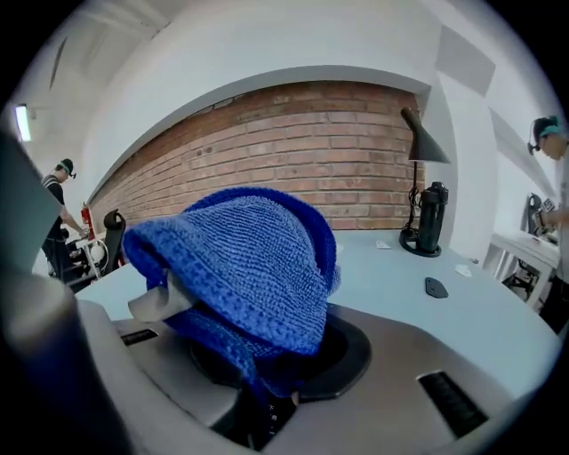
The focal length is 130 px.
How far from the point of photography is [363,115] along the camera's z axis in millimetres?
428

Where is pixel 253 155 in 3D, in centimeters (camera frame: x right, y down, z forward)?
(-14.2, -32.6, 55.8)

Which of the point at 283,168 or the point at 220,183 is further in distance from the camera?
the point at 220,183

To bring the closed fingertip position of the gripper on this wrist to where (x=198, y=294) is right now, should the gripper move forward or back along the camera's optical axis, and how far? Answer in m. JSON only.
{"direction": "back", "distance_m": 0.063}

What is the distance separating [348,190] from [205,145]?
739 mm

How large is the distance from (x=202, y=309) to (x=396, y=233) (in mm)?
670

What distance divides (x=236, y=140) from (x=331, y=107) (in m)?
0.450

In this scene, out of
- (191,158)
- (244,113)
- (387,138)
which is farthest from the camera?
(191,158)

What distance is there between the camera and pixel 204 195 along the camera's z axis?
25.91 inches

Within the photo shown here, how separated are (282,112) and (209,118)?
0.396 metres

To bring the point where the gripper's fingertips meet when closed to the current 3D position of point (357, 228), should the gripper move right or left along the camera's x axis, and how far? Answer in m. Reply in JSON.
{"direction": "right", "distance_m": 0.336}

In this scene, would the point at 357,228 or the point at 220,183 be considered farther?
the point at 220,183

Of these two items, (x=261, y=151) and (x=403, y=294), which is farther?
(x=261, y=151)

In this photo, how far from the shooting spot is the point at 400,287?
21.4 centimetres

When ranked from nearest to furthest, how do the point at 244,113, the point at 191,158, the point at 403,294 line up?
the point at 403,294 → the point at 244,113 → the point at 191,158

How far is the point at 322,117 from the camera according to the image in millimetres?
464

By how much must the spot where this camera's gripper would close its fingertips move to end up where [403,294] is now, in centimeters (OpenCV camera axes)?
(23.7, 8.0, 8.8)

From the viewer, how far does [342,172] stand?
515mm

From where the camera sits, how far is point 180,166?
641mm

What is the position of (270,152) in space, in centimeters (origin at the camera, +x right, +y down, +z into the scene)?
(-6.3, -32.7, 54.4)

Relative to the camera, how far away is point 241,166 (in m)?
0.582

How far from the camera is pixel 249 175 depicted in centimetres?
58.8

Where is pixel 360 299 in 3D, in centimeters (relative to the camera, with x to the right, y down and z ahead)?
(14.0, 13.4, 21.3)

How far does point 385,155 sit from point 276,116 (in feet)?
1.641

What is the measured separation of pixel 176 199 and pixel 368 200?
42.02 inches

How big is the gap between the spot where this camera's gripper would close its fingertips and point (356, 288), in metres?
0.215

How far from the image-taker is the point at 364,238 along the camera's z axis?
0.468 meters
